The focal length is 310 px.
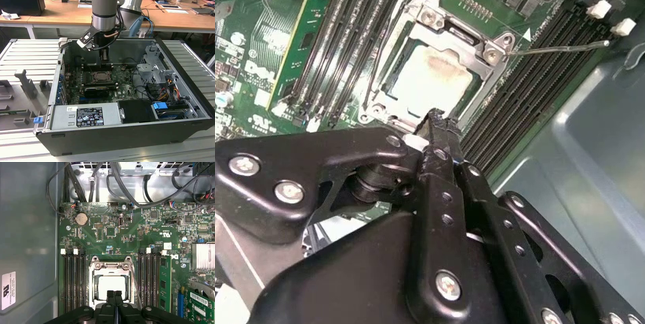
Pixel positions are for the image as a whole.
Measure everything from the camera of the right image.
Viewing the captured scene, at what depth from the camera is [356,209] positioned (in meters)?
0.105

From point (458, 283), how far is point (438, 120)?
104mm

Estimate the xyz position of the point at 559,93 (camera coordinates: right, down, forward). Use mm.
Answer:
(89, -47, 217)

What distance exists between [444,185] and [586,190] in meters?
0.118

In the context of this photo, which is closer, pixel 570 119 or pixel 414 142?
pixel 414 142

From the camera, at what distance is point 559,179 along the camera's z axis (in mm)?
202

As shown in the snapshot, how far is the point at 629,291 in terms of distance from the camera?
0.139 meters

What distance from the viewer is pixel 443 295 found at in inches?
2.37

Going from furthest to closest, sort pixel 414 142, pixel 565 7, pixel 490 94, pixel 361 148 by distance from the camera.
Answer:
pixel 490 94, pixel 565 7, pixel 414 142, pixel 361 148

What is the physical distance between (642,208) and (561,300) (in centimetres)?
8.2

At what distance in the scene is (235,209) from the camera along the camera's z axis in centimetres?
6.3

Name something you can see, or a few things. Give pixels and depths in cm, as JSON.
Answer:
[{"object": "thin lever", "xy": [559, 49], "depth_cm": 19.3}, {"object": "cover", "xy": [394, 58], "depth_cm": 19.5}, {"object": "cpu", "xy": [428, 82], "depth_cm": 20.2}]

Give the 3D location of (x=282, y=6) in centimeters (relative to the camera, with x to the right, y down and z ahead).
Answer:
(-8.8, -9.2, 17.8)

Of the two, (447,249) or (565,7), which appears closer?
(447,249)

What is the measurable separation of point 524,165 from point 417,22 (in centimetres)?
12.9

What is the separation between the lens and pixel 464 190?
0.378 ft

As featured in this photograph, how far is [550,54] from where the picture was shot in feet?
0.658

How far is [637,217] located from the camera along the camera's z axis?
15.1 centimetres
